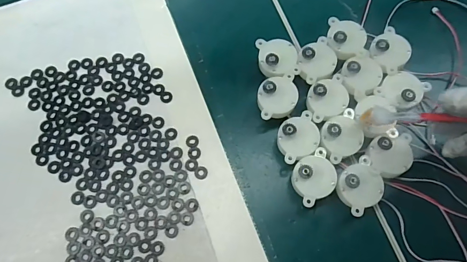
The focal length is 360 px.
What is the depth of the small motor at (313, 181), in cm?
27.5
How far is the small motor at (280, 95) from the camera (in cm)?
29.6
